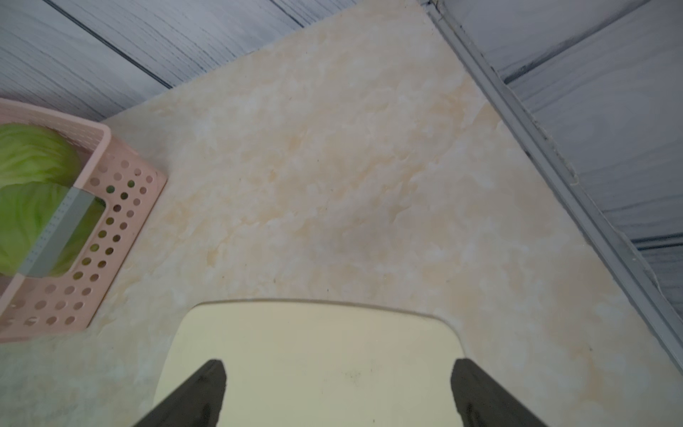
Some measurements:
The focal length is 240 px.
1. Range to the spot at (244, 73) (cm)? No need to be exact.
approx. 35 centimetres
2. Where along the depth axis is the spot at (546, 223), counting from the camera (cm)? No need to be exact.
approx. 22 centimetres
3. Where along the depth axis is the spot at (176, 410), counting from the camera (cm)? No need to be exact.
approx. 7 centimetres
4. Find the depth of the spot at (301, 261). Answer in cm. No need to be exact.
approx. 25 centimetres
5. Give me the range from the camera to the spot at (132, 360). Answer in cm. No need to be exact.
approx. 25 centimetres
